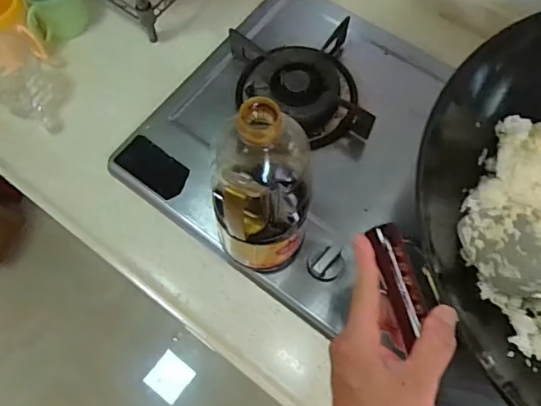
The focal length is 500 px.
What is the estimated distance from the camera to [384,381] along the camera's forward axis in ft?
1.116

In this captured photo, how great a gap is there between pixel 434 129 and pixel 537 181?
0.514 feet

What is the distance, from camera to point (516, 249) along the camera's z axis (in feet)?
1.734

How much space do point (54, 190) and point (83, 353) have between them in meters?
0.901

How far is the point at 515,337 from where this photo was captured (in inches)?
19.36

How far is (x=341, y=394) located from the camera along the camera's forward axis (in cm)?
35.5

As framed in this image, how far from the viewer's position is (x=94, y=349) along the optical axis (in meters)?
1.459

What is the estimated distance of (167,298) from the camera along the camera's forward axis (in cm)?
62.9

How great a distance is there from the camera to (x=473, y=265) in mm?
511

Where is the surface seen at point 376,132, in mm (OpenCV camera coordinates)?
(157, -105, 754)

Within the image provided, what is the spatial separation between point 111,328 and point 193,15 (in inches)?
39.88

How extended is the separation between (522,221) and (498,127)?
4.10 inches

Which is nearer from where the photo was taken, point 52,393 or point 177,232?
point 177,232

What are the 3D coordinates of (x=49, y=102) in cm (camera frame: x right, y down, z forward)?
(-32.5, -14.8, 72.3)

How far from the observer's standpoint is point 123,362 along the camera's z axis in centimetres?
147.6

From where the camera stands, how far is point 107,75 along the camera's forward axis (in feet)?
2.463

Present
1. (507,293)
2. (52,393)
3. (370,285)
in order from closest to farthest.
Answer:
(370,285)
(507,293)
(52,393)

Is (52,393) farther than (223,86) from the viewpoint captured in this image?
Yes

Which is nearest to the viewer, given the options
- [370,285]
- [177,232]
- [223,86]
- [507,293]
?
[370,285]

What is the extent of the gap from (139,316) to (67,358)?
236 millimetres

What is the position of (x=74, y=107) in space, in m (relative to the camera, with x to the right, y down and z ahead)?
(-0.294, -0.143, 0.736)

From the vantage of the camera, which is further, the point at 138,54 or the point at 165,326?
the point at 165,326

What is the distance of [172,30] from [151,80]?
0.090m
